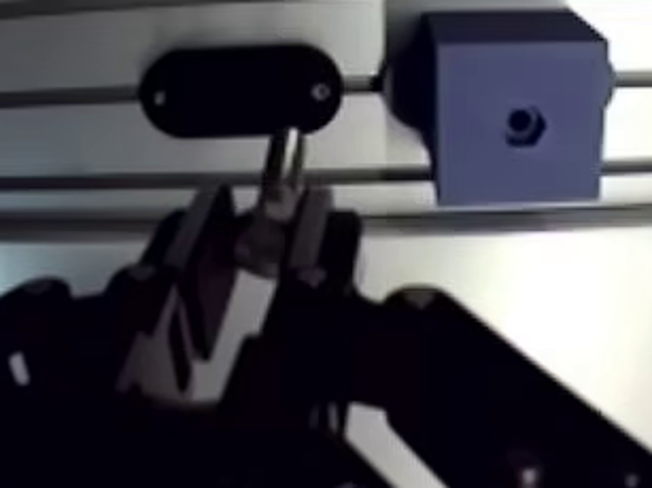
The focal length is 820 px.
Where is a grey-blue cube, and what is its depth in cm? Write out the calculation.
Pixel: (521, 58)
Edge pixels: (435, 110), (607, 103)
Apparent size = √((607 − 435)² + (110 − 103)²) = 172 px
Physical size ≈ 7.6 cm
Distance from the camera = focal length × physical size / apparent size = 820 × 7.6 / 172 = 36.2 cm
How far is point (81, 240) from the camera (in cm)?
42.9
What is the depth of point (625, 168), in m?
0.445
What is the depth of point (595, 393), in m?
0.480
